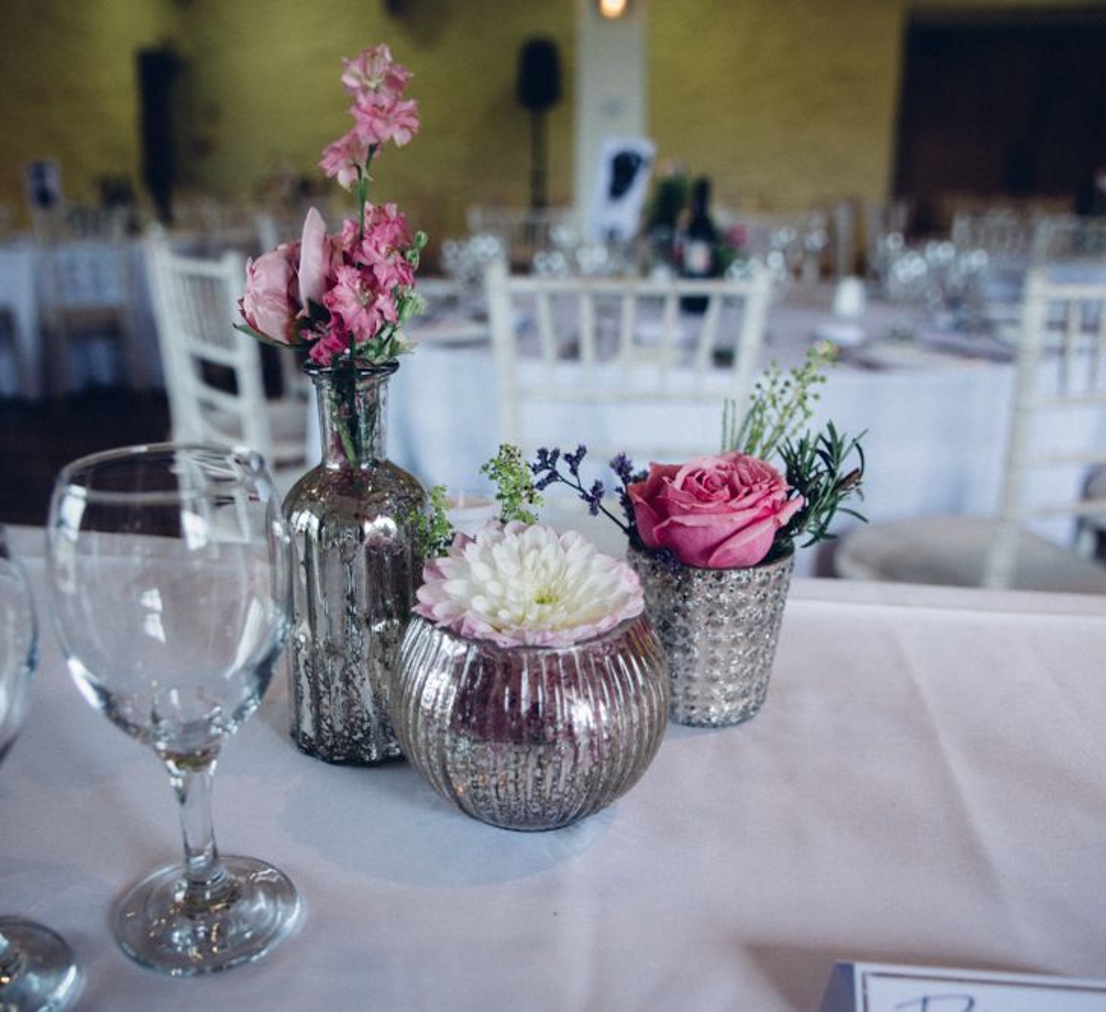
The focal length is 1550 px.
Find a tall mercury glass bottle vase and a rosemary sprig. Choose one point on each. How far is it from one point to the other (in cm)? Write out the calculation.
Tall mercury glass bottle vase: pixel (351, 574), depth ≈ 58.3 cm
Rosemary sprig: pixel (820, 484), depth ≈ 61.1 cm
Offset across the image ≈ 18.4 cm
Depth offset = 61.1 - 58.3 = 2.8 cm
Straight-line distance = √(offset across the image² + depth offset²) = √(18.4² + 2.8²) = 18.6 cm
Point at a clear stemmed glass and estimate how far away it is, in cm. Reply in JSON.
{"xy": [179, 666], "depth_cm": 51.0}
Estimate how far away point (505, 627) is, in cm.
52.8
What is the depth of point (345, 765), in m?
0.602
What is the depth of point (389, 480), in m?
0.589
